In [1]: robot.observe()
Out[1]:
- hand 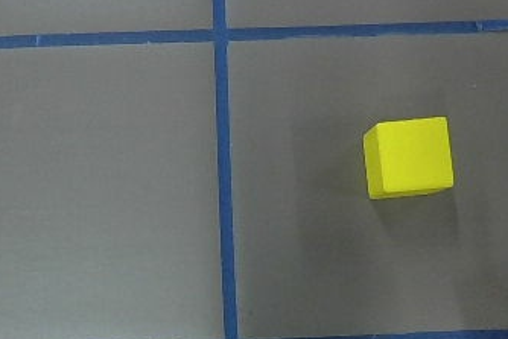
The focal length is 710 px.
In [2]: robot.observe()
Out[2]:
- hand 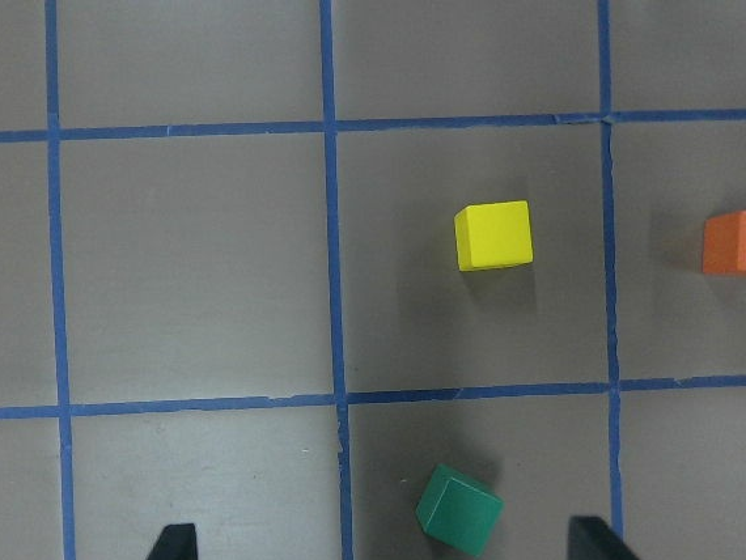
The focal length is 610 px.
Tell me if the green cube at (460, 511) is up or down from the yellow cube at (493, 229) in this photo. Down.
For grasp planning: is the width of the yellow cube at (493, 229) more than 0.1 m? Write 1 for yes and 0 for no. 0
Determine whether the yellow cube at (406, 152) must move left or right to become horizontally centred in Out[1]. Left.
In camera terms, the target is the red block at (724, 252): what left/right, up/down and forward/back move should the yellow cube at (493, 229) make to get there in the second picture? Right: 0.202 m; down: 0.015 m; forward: 0.027 m.
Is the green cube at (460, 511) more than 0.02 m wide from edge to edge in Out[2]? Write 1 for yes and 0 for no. 1
